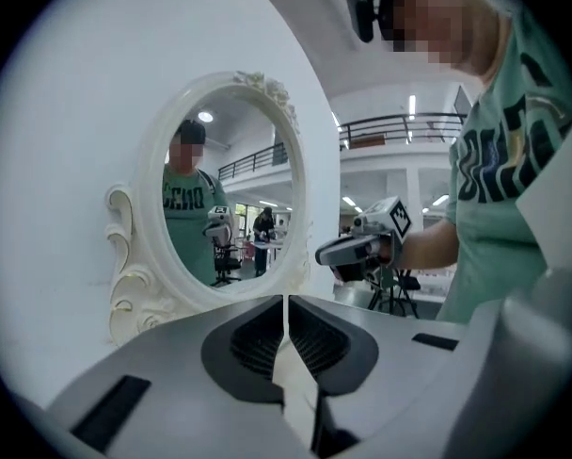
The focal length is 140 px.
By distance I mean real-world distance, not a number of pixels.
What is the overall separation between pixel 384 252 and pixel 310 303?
7.63 inches

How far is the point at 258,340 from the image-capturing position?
0.08 m

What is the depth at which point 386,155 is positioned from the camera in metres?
2.28

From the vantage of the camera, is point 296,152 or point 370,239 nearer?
point 370,239

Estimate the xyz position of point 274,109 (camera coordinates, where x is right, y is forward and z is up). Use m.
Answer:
(-0.042, 0.387, 0.399)

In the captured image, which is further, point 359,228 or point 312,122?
point 312,122

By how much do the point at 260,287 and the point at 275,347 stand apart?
0.34 metres

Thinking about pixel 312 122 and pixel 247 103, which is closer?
pixel 247 103

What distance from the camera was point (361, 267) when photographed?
0.24m

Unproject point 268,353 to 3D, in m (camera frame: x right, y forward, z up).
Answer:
(-0.013, 0.084, -0.091)

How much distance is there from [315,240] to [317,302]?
1.917 ft

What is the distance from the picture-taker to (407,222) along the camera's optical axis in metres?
0.21

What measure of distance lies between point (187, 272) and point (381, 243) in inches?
13.42

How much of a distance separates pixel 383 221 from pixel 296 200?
38.6 centimetres

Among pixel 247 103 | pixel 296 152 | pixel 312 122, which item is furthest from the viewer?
pixel 312 122

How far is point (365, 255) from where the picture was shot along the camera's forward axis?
0.658 ft

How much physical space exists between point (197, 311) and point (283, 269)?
0.31 meters

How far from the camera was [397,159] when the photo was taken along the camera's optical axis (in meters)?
2.15

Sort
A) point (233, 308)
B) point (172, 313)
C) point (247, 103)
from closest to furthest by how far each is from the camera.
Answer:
point (233, 308) → point (172, 313) → point (247, 103)

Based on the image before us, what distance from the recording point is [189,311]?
0.23 metres

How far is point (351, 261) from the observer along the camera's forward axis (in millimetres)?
202

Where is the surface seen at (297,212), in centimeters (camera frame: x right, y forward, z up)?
(4.7, 56.1, 6.8)

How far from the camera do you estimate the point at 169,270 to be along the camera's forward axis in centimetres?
19.7
